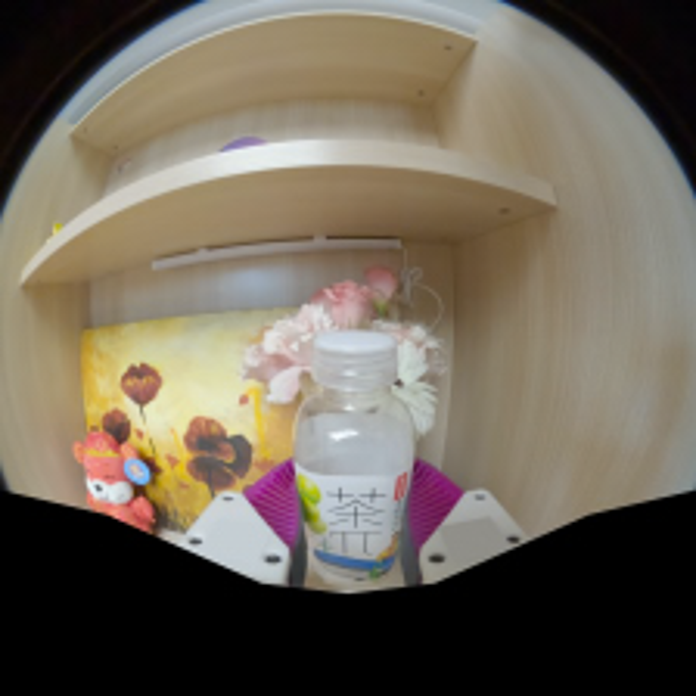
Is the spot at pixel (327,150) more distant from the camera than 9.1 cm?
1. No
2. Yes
2
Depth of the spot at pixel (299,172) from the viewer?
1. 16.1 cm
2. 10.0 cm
1
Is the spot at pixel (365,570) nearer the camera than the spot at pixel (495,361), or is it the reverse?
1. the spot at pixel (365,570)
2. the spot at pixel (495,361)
1
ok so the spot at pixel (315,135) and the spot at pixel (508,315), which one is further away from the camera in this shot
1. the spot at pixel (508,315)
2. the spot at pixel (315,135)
2
